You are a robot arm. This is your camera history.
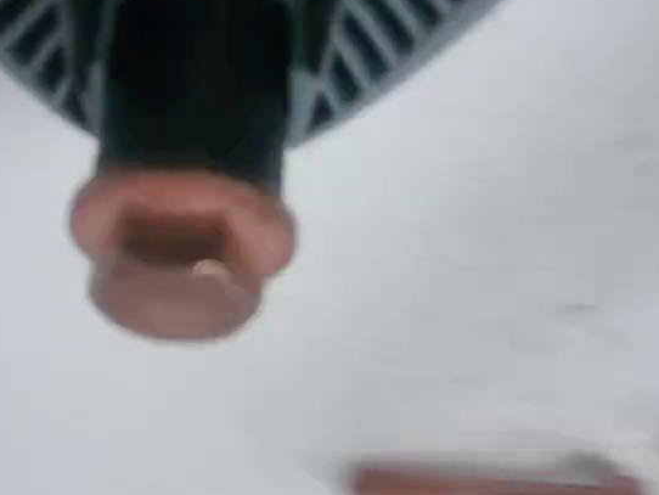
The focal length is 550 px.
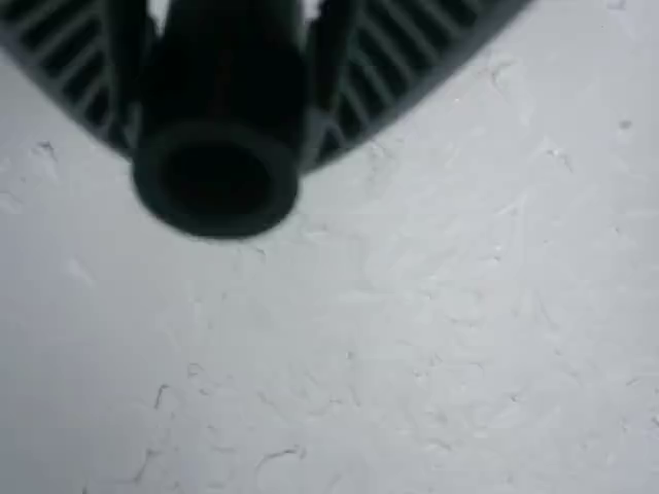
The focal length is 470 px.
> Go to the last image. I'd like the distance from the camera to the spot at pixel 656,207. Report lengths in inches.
about 7.6 in
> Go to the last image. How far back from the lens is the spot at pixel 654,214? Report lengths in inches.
about 7.6 in
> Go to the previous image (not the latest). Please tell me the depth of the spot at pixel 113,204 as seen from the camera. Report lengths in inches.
about 3.6 in
